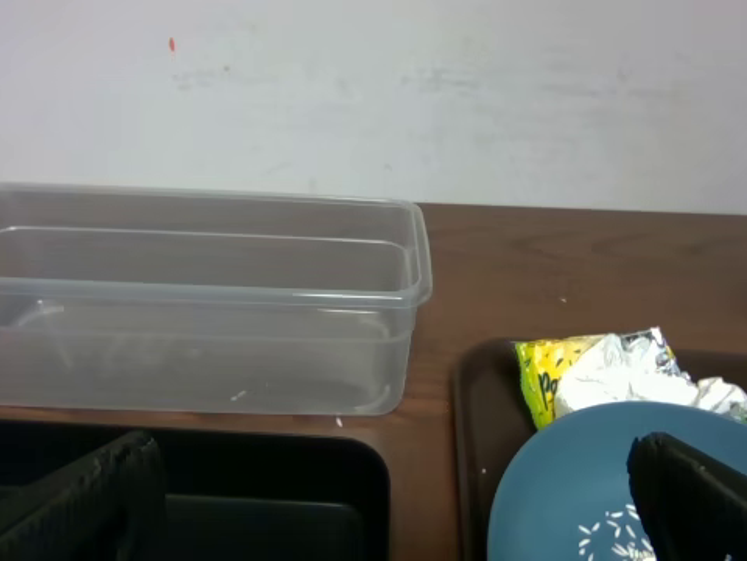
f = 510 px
[request] How much farther forward along the gripper's pointing direction is the large blue bowl near 564,491 than the fingertips? No need to be exact. Don't use digits.
[reply] eleven centimetres
[request] Given the wrist camera frame, should the end effector be moved up or down to point directly at the large blue bowl near 564,491?
[reply] down
[request] Side of the large blue bowl near 564,491 with respect to the end effector: left or right?
[reply] right
